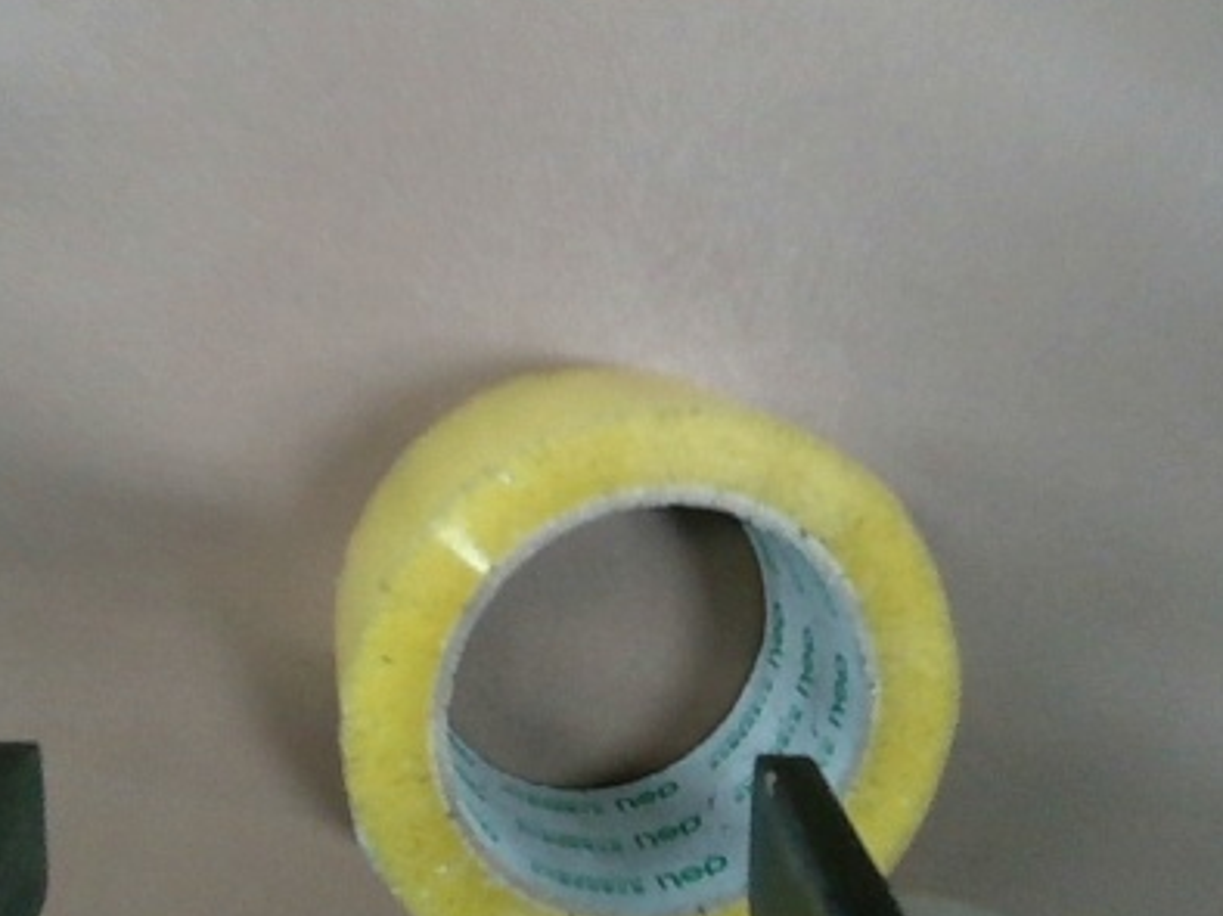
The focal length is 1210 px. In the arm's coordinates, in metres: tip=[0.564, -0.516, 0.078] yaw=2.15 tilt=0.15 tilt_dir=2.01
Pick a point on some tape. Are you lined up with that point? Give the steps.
Tape: pixel (585, 895)
Where the gripper would land: (385, 739)
Gap right in the image ~ 0.035 m
Gap up in the image ~ -0.036 m
Image right, in the arm's axes = (cos(yaw), sin(yaw)) = (cos(2.15), sin(2.15)) = (-0.547, 0.837)
Image up, in the arm's axes = (-sin(yaw), cos(yaw)) = (-0.837, -0.547)
Move = gap right * image right + gap up * image up = 0.035 * (-0.547, 0.837) + (-0.036) * (-0.837, -0.547) = (0.011, 0.049) m
New position = tip + move = (0.564, -0.516) + (0.011, 0.049) = (0.575, -0.467) m
Length of the move = sqrt(0.011**2 + 0.049**2) = 0.050 m
Lined up (within 0.02 m)? 0.050 >= 0.02, so no
